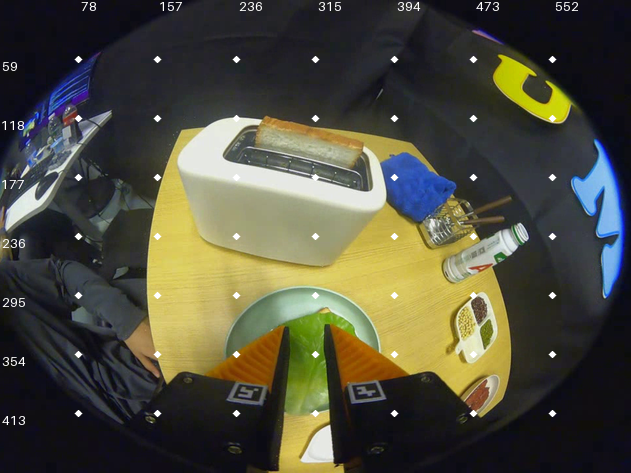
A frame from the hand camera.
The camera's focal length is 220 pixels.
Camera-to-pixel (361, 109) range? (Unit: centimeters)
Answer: About 79.5cm.
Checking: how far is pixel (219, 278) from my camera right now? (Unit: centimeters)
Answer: About 27.3cm.
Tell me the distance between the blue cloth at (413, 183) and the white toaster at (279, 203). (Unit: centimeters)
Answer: About 35.9cm.
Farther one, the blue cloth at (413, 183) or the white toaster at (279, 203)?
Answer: The blue cloth.
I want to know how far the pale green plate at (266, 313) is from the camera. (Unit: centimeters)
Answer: About 25.9cm.
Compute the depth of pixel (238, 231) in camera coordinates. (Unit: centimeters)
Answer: About 24.9cm.
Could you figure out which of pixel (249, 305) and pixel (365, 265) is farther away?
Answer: Pixel (365, 265).
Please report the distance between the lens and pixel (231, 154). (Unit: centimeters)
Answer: About 19.2cm.
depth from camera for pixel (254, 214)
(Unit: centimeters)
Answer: About 21.3cm.
